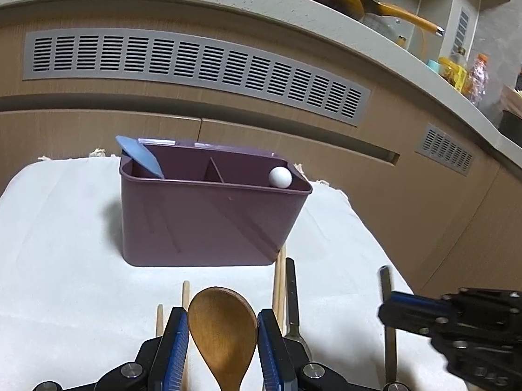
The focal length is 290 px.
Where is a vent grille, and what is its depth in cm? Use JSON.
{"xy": [135, 54], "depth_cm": 33.8}
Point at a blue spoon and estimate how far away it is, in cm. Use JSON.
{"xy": [140, 155], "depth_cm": 25.1}
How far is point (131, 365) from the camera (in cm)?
7.9
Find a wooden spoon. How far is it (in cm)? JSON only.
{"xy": [220, 319], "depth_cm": 11.3}
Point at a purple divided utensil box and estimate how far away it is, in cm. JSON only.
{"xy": [215, 209], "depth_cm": 26.0}
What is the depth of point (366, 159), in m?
0.525
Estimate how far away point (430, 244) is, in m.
0.768
